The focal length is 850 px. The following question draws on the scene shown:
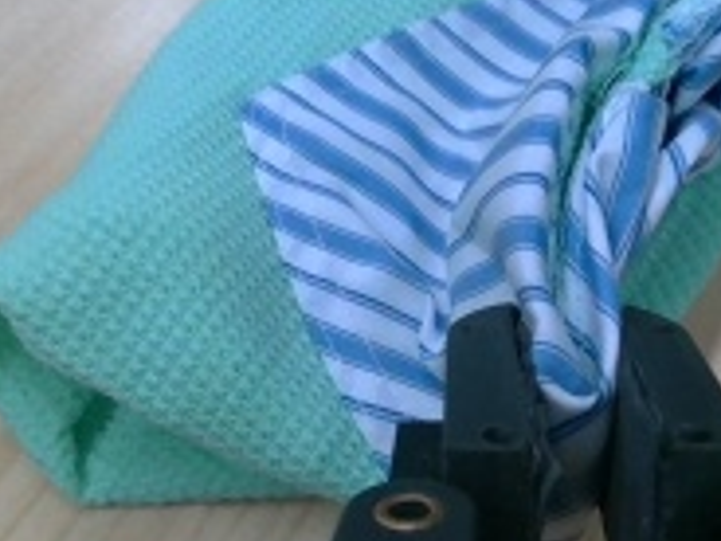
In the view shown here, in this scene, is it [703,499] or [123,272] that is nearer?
[703,499]

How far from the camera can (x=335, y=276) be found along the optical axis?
127 mm

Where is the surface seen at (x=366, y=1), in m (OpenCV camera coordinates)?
(0.002, -0.053, 0.175)

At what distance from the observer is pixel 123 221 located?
0.398 ft

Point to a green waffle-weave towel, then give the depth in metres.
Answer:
[170,311], 0.118 metres

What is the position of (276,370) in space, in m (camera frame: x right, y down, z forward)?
(-0.011, 0.014, 0.121)

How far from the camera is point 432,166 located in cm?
14.6

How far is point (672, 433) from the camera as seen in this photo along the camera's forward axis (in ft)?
0.234

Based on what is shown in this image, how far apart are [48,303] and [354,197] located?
0.048m

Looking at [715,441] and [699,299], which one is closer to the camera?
[715,441]

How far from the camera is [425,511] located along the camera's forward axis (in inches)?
2.65

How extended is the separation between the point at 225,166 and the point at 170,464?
5.0 centimetres

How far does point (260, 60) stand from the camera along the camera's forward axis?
163mm

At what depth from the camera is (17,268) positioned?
113 millimetres

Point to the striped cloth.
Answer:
(503, 154)

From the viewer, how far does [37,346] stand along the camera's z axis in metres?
0.114

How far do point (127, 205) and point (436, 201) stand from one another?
0.157 feet

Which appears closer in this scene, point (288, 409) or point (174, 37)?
point (288, 409)
